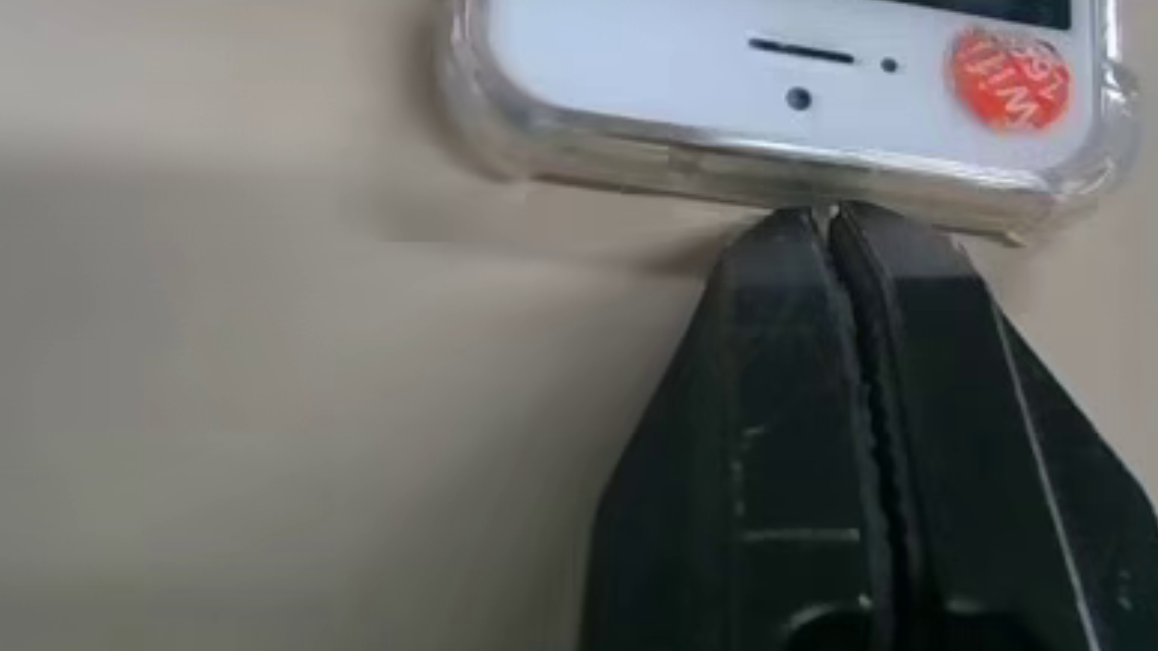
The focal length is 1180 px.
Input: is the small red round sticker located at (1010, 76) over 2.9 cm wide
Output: No.
